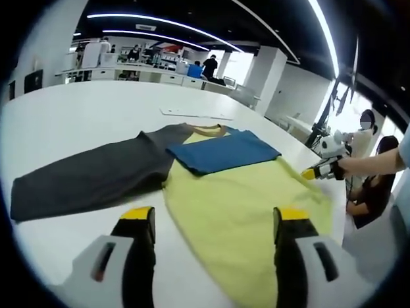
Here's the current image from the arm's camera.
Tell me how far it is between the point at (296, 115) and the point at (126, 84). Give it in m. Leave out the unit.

3.346

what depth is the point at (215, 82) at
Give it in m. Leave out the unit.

2.637

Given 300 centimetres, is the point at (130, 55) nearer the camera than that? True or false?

false

